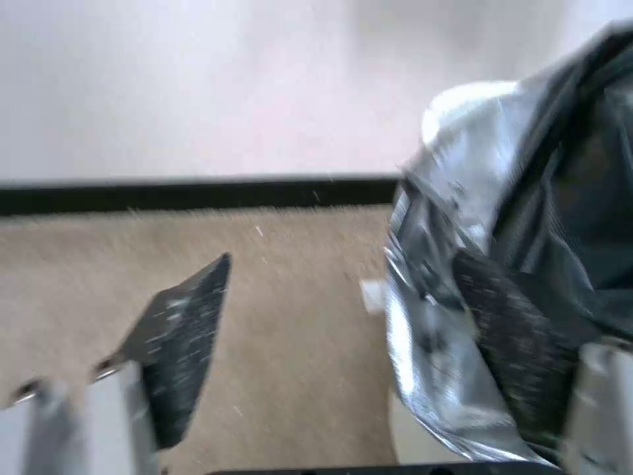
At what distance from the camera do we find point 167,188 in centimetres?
68.5

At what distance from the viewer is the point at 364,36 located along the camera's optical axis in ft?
1.718

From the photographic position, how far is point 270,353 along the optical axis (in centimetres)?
50.2

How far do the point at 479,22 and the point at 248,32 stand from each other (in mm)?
374

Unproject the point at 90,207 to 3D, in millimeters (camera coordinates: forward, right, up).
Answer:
(671, -472, 54)

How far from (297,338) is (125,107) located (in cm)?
43.2

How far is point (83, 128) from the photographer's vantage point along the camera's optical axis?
0.592 metres

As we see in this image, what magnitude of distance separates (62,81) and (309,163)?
17.38 inches

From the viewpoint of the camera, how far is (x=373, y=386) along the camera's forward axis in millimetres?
457

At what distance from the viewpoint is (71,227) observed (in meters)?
0.619

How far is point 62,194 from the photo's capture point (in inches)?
26.70

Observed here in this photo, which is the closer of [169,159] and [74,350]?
[74,350]

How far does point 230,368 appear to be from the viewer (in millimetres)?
477

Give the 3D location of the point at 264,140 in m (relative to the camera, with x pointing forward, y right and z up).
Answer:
(0.622, -0.098, 0.147)

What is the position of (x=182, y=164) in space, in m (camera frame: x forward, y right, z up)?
(0.651, -0.269, 0.118)

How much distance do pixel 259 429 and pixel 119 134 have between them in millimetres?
482

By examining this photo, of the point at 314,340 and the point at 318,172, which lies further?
the point at 318,172

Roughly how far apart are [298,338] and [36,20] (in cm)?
54.0

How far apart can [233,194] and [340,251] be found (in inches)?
10.12

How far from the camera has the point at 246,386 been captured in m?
0.461
